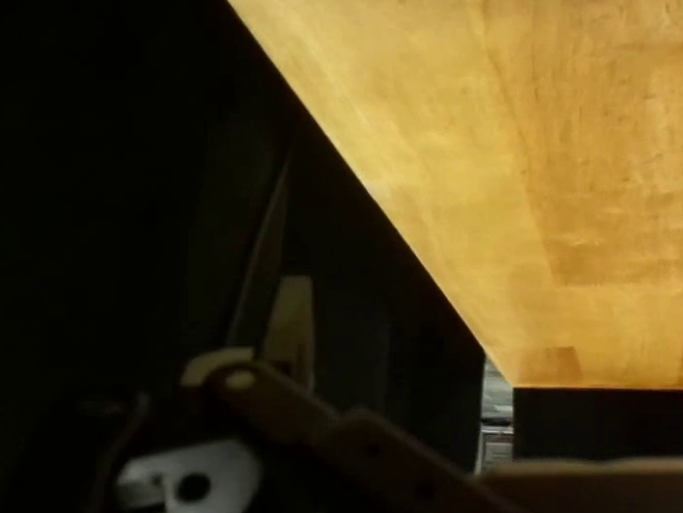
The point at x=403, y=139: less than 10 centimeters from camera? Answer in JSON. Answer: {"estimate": false}
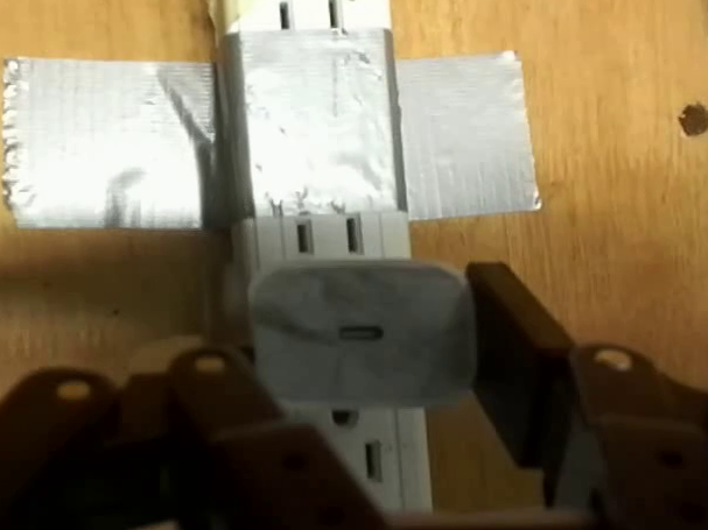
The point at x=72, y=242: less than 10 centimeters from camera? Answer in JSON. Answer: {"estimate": false}
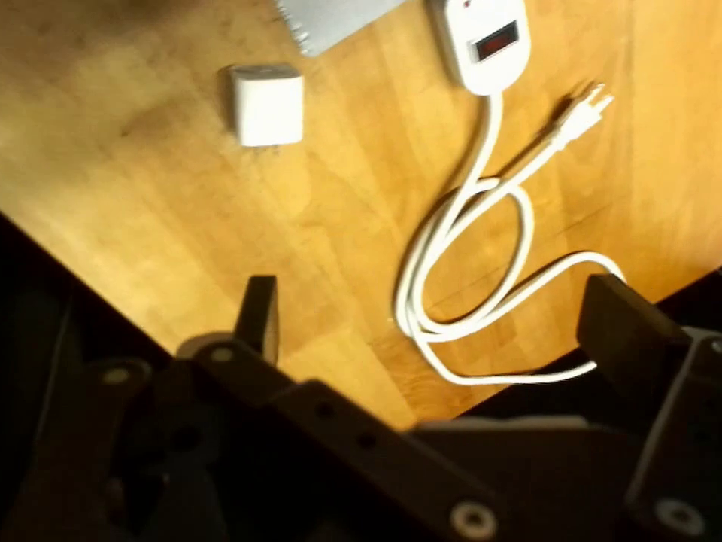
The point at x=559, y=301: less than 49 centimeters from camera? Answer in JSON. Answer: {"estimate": false}
